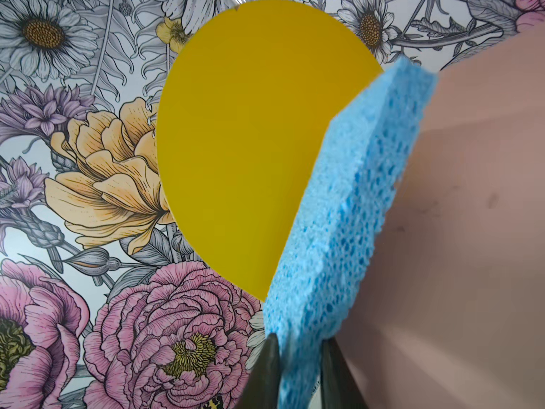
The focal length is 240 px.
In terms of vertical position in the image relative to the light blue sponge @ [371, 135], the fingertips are further down.
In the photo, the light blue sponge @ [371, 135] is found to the right of the gripper.
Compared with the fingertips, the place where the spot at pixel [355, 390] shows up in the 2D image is lower.
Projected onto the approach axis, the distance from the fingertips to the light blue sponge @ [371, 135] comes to 18 millimetres.
